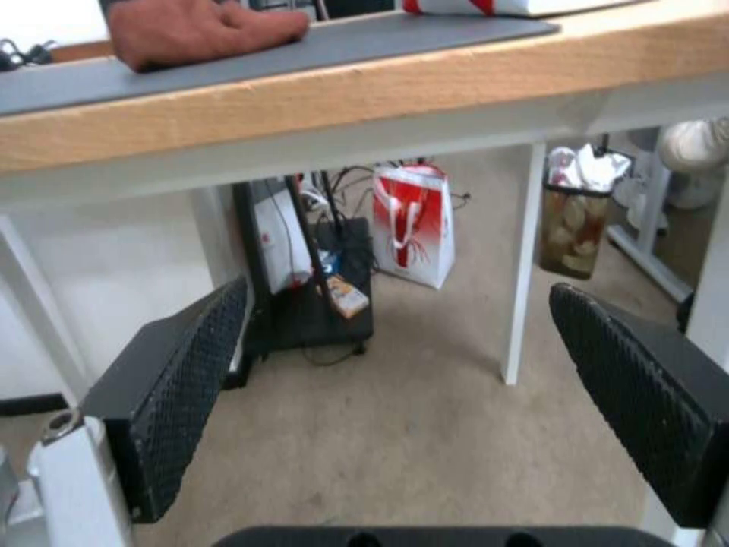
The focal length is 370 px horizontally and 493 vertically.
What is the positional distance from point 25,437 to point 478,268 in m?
1.486

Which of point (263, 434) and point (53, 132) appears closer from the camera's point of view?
point (53, 132)

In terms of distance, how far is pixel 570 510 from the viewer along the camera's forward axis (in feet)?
2.527

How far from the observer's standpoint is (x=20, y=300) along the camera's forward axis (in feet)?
2.935

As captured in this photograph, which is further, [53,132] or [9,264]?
[9,264]

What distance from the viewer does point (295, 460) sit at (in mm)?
932

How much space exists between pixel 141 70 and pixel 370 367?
917 mm

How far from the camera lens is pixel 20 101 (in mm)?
230

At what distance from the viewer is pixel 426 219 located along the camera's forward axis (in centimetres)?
131.1

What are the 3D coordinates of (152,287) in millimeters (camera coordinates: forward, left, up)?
(995, 576, -25)

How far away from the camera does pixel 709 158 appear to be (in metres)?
0.867

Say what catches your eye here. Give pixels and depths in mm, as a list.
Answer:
- white table leg (521, 259): 876 mm
- small bag (414, 223): 1341 mm

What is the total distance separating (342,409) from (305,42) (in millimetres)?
828

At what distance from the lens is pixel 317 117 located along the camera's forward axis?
20.1 centimetres

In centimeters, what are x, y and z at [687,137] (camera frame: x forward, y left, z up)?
(88.7, -78.0, 24.9)

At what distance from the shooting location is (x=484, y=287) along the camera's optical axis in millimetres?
1309

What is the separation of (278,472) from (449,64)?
888 millimetres

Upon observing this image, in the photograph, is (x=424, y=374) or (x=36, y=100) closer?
(x=36, y=100)
